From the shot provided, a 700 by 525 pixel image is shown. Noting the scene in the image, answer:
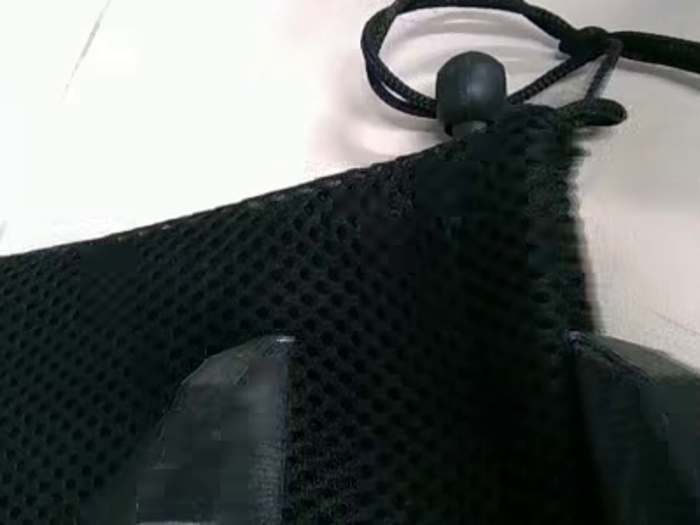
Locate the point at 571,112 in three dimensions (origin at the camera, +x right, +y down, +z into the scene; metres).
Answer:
(0.037, -0.025, 0.117)

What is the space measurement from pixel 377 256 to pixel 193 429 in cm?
5.6

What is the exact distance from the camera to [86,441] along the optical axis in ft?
0.415

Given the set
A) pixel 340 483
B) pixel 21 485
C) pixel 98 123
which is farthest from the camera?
pixel 98 123

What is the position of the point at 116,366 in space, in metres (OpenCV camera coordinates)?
(-0.044, 0.020, 0.130)

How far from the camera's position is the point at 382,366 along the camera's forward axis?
0.109 m

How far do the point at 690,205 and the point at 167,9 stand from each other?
0.445ft

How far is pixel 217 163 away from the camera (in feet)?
0.482

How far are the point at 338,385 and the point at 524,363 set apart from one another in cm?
2.9

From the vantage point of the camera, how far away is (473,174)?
0.118 meters

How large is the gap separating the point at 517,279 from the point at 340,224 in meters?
0.035

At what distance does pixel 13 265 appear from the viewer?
144 mm

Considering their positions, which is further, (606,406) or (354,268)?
(354,268)

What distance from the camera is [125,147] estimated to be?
0.163 meters

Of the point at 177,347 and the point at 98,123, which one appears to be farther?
the point at 98,123

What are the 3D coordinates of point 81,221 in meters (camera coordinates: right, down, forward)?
(-0.060, -0.009, 0.155)

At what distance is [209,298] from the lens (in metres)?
0.129

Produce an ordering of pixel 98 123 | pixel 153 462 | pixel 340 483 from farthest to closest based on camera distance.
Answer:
1. pixel 98 123
2. pixel 340 483
3. pixel 153 462

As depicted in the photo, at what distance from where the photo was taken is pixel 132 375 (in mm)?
129

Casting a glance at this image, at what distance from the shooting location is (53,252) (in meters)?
0.141

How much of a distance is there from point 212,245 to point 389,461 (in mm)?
57

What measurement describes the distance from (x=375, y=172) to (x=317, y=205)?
0.041 feet

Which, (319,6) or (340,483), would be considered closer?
(340,483)
